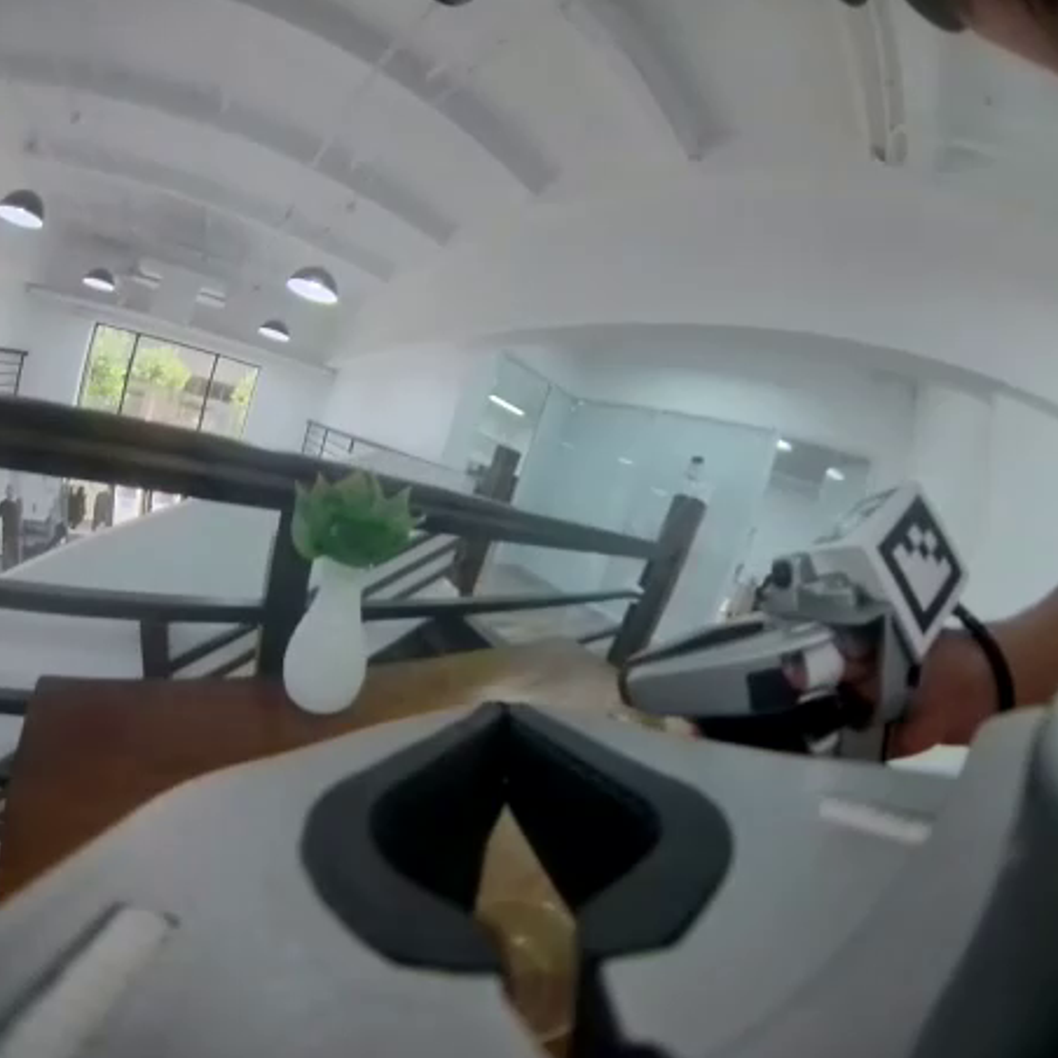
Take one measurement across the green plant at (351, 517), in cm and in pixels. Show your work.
Physical size ≈ 13.0 cm
Endpoints: (296, 508), (412, 528)
Apparent size = √((412 - 296)² + (528 - 508)²) = 118 px
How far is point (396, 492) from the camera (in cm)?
55.4
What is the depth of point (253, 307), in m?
4.779
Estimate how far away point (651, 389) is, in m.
3.668
